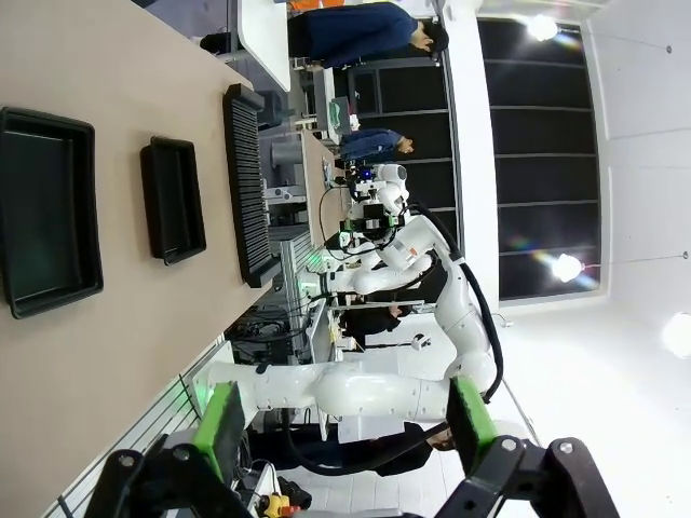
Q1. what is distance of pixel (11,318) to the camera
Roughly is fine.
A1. Looks like 26 centimeters.

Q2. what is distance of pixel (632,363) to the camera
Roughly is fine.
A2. Looks like 344 centimeters.

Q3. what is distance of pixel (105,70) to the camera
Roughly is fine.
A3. Looks like 40 centimeters.

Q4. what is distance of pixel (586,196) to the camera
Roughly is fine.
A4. Looks like 492 centimeters.

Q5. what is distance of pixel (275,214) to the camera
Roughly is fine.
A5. Looks like 320 centimeters.

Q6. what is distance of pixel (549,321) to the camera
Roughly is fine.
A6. Looks like 478 centimeters.

